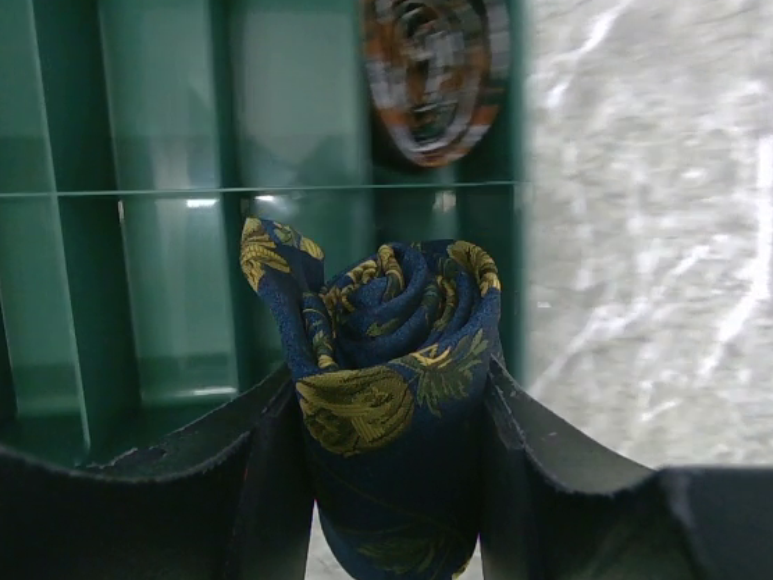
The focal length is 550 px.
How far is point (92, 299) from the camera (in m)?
0.234
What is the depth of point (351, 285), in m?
0.139
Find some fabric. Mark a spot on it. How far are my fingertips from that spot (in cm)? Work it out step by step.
Where the fingertips would meet: pixel (401, 359), depth ≈ 14.9 cm
Fabric: pixel (389, 342), depth ≈ 12.7 cm
Ahead = object depth - fingertip depth = 12.7 - 14.9 = -2.2 cm
Right of the fingertips ≈ -0.2 cm
Down from the fingertips ≈ -0.6 cm
Total distance = √(ahead² + right² + down²) = √((-2.2)² + (-0.2)² + (-0.6)²) = 2.3 cm
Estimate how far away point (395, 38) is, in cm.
22.1
